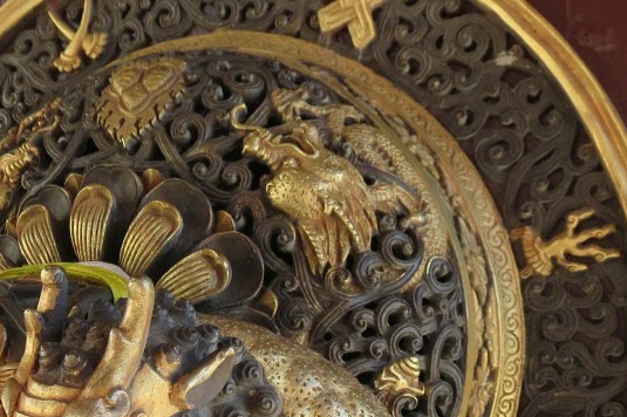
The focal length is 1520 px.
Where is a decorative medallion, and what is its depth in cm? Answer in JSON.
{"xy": [138, 96], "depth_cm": 95.3}
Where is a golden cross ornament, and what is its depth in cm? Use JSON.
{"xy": [356, 2], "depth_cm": 97.8}
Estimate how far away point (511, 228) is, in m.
0.957
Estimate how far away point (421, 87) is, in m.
0.974
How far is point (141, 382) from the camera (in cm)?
72.8
